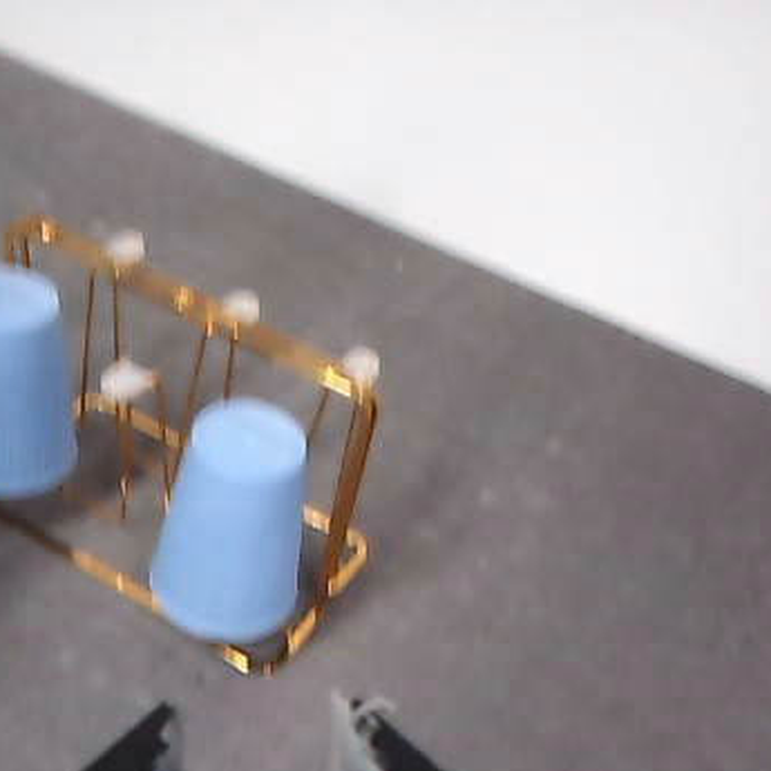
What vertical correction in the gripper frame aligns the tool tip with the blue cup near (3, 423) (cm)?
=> In gripper coordinates, the vertical correction needed to align with the blue cup near (3, 423) is 6.6 cm down.
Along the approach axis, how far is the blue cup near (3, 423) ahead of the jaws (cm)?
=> 40.1 cm along the approach axis.
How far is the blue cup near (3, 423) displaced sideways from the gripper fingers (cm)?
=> For the blue cup near (3, 423): 14.3 cm to the left.
